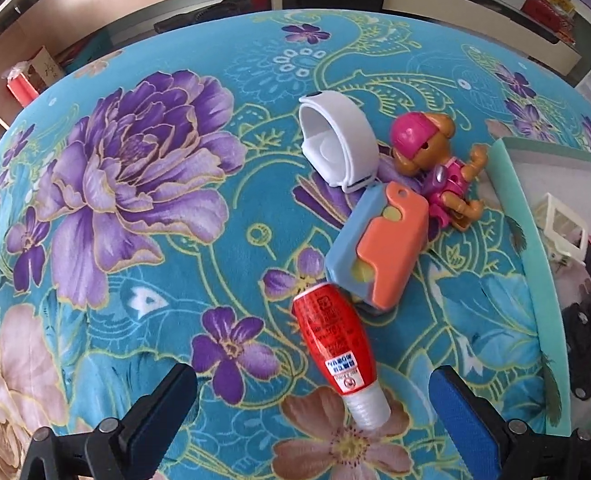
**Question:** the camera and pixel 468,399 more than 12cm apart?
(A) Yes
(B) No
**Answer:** B

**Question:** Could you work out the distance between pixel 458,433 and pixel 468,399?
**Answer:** 1.3cm

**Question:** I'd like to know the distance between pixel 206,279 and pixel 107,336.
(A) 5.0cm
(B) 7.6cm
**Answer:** B

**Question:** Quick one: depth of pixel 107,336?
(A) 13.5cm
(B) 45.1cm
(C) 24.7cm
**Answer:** A

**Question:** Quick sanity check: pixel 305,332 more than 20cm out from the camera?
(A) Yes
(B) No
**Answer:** B

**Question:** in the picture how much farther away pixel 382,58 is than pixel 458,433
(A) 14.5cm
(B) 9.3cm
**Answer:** A

